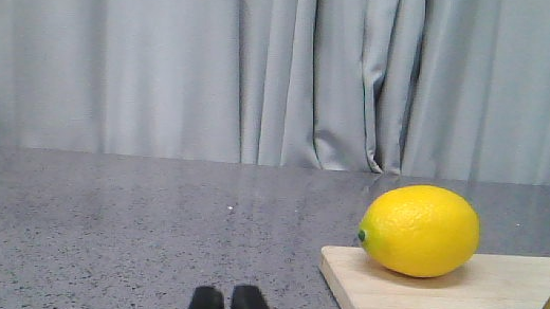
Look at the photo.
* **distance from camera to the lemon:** 35.0cm
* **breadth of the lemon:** 8.4cm
